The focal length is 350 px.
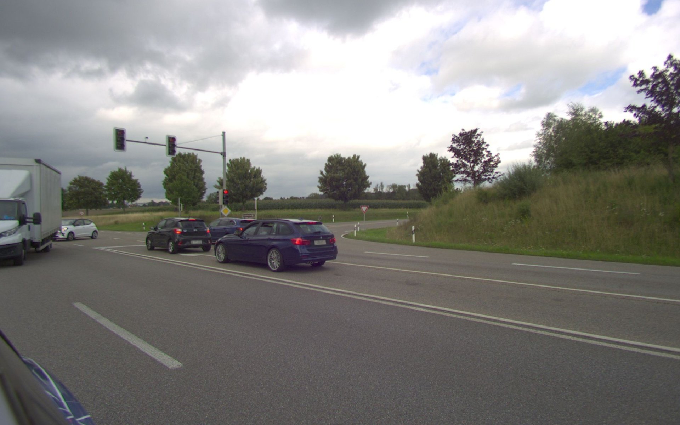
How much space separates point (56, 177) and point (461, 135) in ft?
116

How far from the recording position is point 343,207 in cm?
6638

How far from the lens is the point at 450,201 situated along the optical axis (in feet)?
97.3

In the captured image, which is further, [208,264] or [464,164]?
[464,164]

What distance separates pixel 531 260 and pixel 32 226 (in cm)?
1818

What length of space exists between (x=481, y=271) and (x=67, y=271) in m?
11.6

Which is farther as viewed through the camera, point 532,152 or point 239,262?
point 532,152

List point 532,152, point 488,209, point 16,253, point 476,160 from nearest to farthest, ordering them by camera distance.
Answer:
point 16,253 → point 488,209 → point 476,160 → point 532,152

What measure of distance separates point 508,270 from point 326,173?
189ft

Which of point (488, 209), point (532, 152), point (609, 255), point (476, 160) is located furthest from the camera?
point (532, 152)

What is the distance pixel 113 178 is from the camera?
219 feet

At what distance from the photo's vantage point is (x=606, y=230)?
16.2 m

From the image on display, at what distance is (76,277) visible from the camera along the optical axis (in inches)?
356

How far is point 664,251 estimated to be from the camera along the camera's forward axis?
45.8 ft

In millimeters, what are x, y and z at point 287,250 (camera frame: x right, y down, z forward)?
(-1230, 1007, 9270)

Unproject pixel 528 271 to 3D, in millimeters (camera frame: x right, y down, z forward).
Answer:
(5263, 1592, 9599)

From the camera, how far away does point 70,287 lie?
300 inches

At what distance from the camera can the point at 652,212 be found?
1594 cm

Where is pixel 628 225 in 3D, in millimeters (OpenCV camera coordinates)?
(13328, 604, 16007)

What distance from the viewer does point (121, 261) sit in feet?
40.6

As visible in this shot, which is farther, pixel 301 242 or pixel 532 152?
pixel 532 152

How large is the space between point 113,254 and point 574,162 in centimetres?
3222

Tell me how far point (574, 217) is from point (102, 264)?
20.9 meters
